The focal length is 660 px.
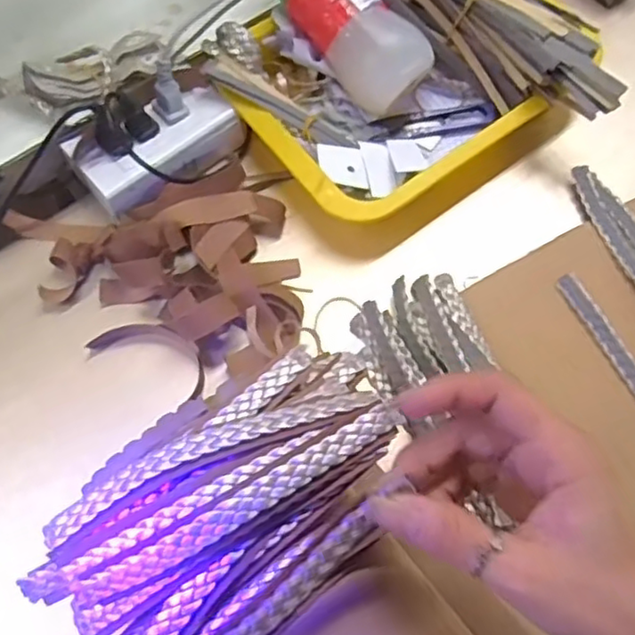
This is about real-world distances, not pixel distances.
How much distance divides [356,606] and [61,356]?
0.275 meters

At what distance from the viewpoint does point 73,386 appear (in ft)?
1.491

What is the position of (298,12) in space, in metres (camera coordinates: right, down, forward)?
(-0.014, -0.230, 0.499)

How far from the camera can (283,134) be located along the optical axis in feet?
1.575

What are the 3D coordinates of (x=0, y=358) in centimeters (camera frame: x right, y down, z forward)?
(-22.4, 2.9, 45.8)

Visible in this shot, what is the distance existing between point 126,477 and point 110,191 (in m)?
0.240

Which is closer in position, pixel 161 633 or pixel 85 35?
pixel 161 633

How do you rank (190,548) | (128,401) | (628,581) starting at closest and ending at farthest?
1. (628,581)
2. (190,548)
3. (128,401)

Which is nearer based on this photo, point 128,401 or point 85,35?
point 128,401

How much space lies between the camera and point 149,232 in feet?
1.502

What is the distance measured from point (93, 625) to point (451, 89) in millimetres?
450

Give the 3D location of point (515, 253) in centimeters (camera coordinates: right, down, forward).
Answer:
(14.4, -4.7, 48.6)

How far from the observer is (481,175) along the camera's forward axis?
51.1 centimetres

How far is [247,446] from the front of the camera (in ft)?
0.988

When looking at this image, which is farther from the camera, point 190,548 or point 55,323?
point 55,323

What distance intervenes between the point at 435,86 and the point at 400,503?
0.385 meters

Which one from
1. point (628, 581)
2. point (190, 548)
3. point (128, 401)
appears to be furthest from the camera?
point (128, 401)

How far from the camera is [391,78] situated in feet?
1.621

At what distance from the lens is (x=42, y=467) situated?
428 millimetres

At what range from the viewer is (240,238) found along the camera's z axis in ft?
1.570

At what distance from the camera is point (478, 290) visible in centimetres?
48.4

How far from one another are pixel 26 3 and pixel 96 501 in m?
0.439

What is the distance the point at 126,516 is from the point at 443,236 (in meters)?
0.306
